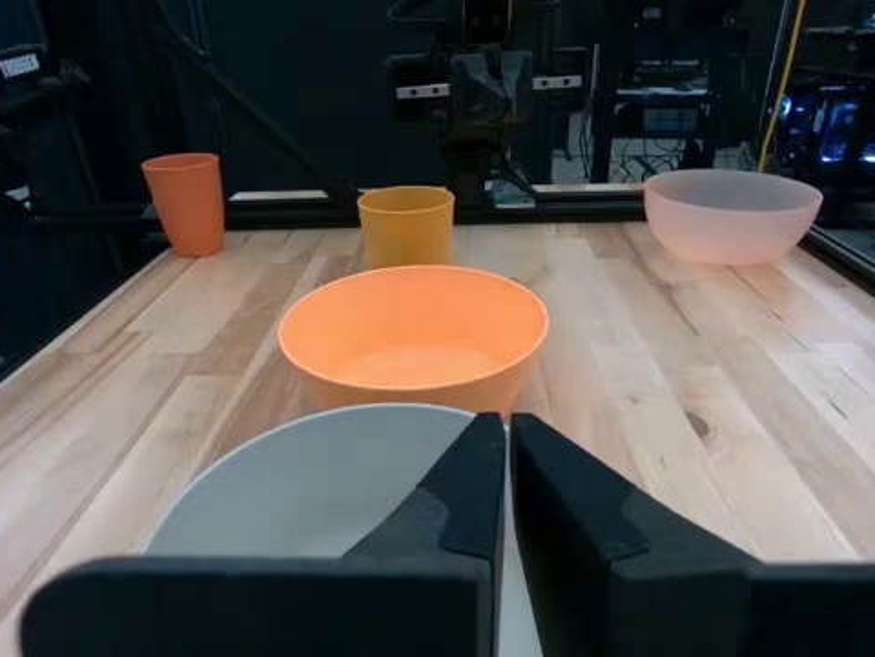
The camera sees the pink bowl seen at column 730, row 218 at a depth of 56.7 centimeters.
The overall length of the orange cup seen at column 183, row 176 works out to 12.0 centimeters.
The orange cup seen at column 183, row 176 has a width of 6.9 centimeters.
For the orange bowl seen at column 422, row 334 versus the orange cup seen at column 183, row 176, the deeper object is the orange cup.
